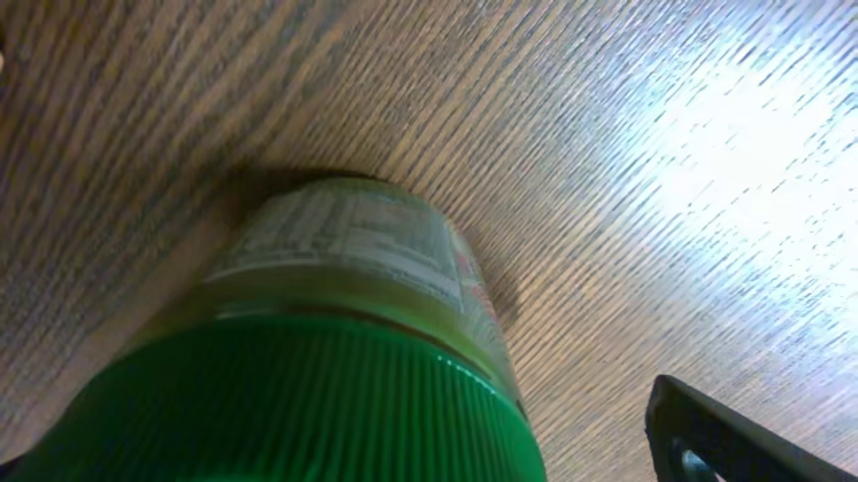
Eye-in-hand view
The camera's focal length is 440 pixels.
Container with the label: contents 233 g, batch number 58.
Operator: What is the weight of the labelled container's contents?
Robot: The contents weigh 233 g.
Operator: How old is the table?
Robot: Can't tell from the photo
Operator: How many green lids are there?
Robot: Just one
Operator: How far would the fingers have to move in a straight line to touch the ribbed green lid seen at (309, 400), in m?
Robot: Distance is 0.052 meters.
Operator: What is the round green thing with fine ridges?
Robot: A lid
